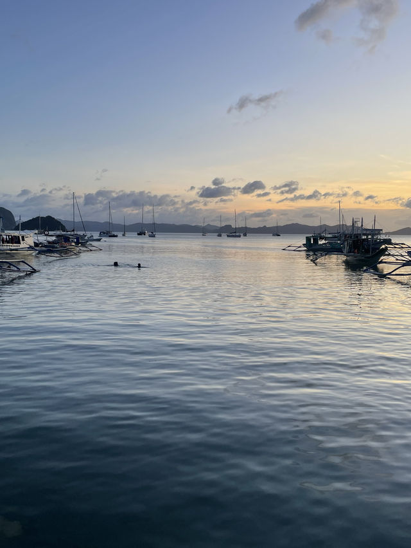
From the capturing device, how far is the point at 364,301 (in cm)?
3344

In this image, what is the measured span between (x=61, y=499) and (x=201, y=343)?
1185 cm

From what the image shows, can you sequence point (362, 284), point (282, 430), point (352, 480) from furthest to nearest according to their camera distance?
1. point (362, 284)
2. point (282, 430)
3. point (352, 480)

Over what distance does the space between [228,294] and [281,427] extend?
26.8 metres

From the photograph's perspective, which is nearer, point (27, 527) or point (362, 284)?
point (27, 527)

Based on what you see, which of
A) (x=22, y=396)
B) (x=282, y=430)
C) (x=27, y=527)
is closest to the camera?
(x=27, y=527)

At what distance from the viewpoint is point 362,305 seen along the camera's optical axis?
104ft

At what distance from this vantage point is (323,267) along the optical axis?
240 feet

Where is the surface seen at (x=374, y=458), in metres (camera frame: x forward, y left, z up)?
(8.55, -3.09, -3.37)

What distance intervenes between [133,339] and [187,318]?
6030 mm

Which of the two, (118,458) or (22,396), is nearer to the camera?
(118,458)

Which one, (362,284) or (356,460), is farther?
(362,284)

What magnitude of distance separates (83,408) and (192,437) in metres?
3.12

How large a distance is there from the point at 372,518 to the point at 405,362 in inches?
411

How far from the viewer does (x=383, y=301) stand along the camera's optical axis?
34.2m

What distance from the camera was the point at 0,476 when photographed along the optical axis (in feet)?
25.4

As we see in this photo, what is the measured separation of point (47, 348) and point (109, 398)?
6583 millimetres

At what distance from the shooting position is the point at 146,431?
9766 mm

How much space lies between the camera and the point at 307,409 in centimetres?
1124

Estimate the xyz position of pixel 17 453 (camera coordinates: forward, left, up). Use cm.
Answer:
(857, 345, -330)

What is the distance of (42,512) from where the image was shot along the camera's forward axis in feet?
22.0

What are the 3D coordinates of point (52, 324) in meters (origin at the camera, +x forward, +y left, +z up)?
(22.62, 7.43, -2.45)

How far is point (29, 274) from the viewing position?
50.4 meters
